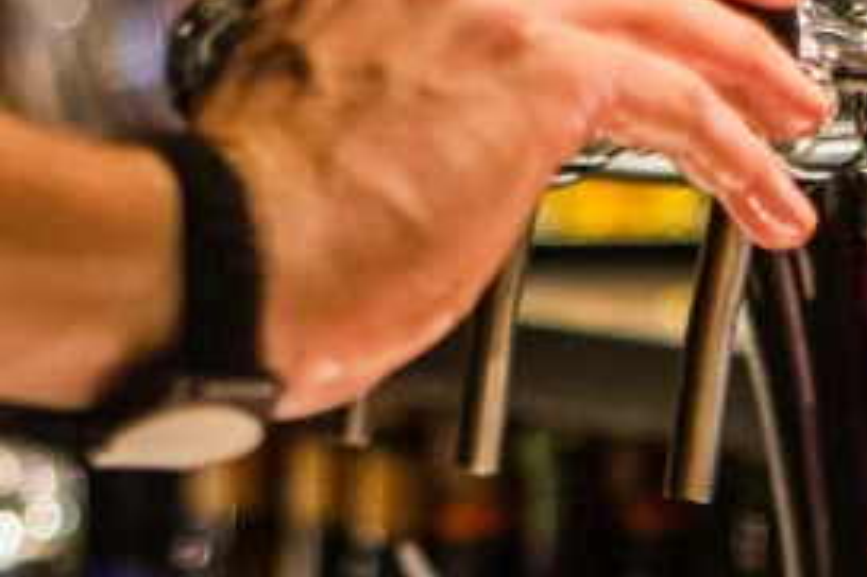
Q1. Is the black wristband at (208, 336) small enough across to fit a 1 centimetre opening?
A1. no

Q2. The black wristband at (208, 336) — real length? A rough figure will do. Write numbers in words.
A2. six centimetres

